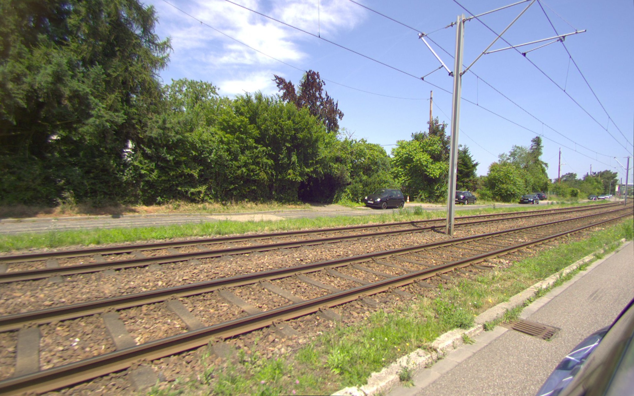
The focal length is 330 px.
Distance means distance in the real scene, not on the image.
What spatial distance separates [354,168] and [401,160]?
10427 mm

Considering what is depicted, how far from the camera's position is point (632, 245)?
9.73 metres

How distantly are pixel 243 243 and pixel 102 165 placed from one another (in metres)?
9.93

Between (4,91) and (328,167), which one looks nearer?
(4,91)

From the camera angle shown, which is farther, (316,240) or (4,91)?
(4,91)

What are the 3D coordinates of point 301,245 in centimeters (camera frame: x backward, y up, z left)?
(-841, -126, 29)

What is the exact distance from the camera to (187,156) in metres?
16.7

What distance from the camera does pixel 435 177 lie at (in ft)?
109

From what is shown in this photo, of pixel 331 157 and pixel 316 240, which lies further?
pixel 331 157

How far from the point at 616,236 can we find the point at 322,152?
1499cm

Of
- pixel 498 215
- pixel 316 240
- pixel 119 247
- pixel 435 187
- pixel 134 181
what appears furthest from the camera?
pixel 435 187

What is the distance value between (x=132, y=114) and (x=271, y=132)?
733cm

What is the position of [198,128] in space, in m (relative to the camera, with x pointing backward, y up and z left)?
(-20.22, 3.92, 7.02)

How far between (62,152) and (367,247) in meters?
13.9

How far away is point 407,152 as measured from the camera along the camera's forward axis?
111 feet

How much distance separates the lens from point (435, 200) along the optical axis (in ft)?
109

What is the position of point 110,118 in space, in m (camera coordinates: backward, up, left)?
(-12.78, 2.85, 7.88)

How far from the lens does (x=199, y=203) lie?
17.3 metres

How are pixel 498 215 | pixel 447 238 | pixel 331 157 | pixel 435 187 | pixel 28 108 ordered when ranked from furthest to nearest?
pixel 435 187 > pixel 331 157 > pixel 498 215 > pixel 28 108 > pixel 447 238

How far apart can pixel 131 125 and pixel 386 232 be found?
13.0 m

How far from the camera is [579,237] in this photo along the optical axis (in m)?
11.4

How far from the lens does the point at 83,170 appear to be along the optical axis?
13.9 metres

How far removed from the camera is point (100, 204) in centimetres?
1407
